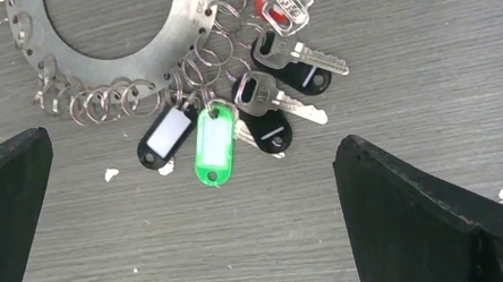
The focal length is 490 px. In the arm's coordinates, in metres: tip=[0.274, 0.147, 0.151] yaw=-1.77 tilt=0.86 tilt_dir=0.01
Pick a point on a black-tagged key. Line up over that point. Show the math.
Black-tagged key: at (175, 125)
Spot straight below the gripper: (251, 109)
Gap right in the image ≈ -0.045 m
Gap up in the image ≈ -0.010 m
Image right, in the arm's axes = (cos(yaw), sin(yaw)) = (cos(-1.77), sin(-1.77)) = (-0.198, -0.980)
Image up, in the arm's axes = (-sin(yaw), cos(yaw)) = (0.980, -0.198)
Move = gap right × image right + gap up × image up = -0.045 × (-0.198, -0.980) + (-0.010) × (0.980, -0.198) = (-0.001, 0.046) m
New position = tip + move = (0.274, 0.147) + (-0.001, 0.046) = (0.273, 0.193) m
Distance to move = √((-0.001)² + 0.046²) = 0.046 m
Lined up before moving (within 0.02 m)? 0.046 ≥ 0.02, so no
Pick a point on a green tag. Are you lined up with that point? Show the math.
Green tag: at (214, 126)
Spot straight below the gripper: (251, 109)
Gap right in the image ≈ -0.021 m
Gap up in the image ≈ -0.010 m
Image right, in the arm's axes = (cos(yaw), sin(yaw)) = (cos(-1.77), sin(-1.77)) = (-0.198, -0.980)
Image up, in the arm's axes = (-sin(yaw), cos(yaw)) = (0.980, -0.198)
Move = gap right × image right + gap up × image up = -0.021 × (-0.198, -0.980) + (-0.010) × (0.980, -0.198) = (-0.006, 0.023) m
New position = tip + move = (0.274, 0.147) + (-0.006, 0.023) = (0.268, 0.170) m
Distance to move = √((-0.006)² + 0.023²) = 0.024 m
Lined up (within 0.02 m)? 0.024 ≥ 0.02, so no
